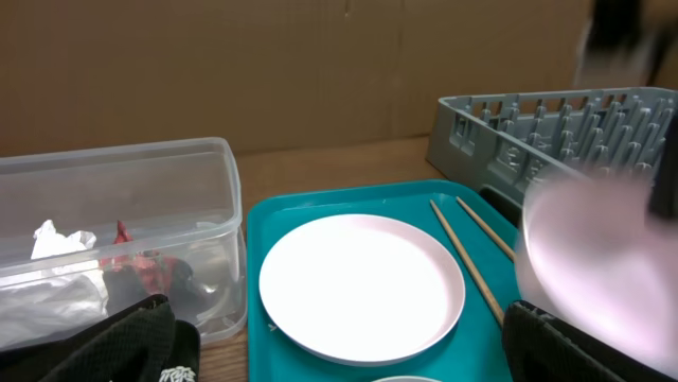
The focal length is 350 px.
| depth to the point at column 152, row 290 (inches) | 9.4 |
| depth to the point at column 432, row 360 (inches) | 10.4 |
| the point at column 179, row 178-to-point at column 325, row 77 depth gap (inches) | 7.6 |
| camera depth of the point at column 336, row 320 (inches) | 11.4 |
